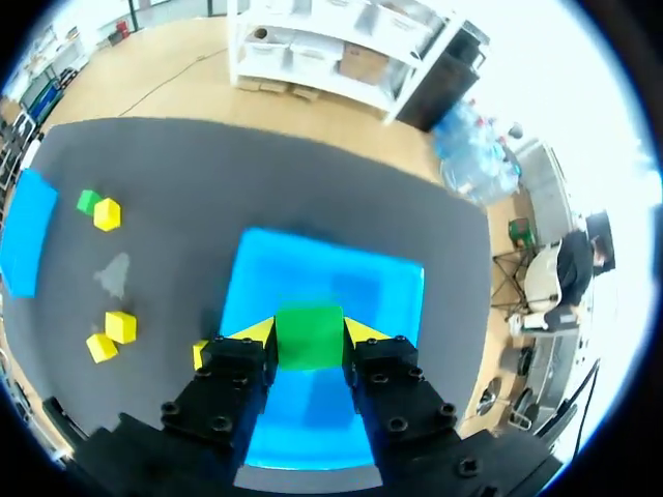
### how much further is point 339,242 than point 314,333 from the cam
6.0in

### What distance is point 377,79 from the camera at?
43.8in

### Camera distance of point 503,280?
47.5in

